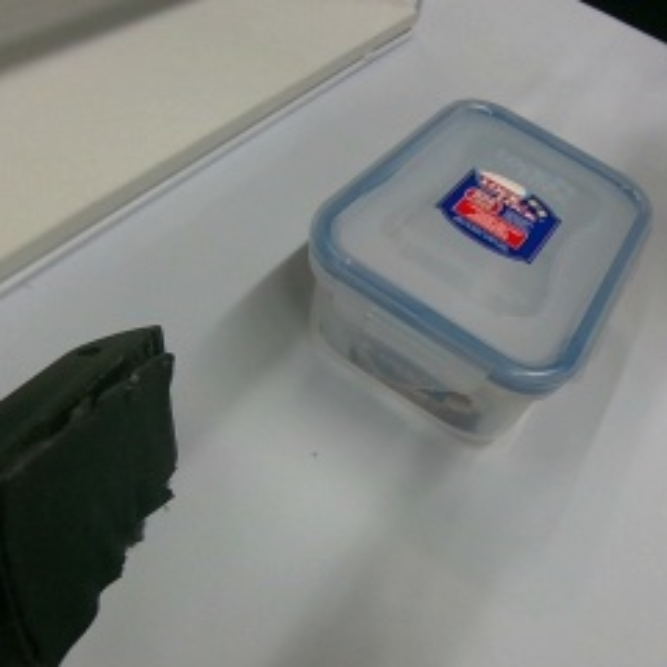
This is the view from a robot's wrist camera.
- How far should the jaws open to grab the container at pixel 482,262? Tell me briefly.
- roughly 9.0 cm
